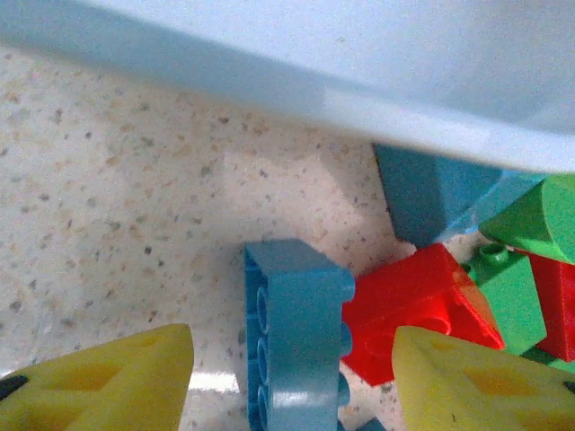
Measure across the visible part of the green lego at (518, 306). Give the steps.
Physical size: about 4.4 cm
Edge pixels: (486, 245), (537, 342)
Size in the image = sqrt((537 - 486)^2 + (342 - 245)^2) = 110 px
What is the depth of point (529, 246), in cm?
12.0
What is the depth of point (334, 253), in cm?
12.0
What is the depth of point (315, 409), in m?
0.09
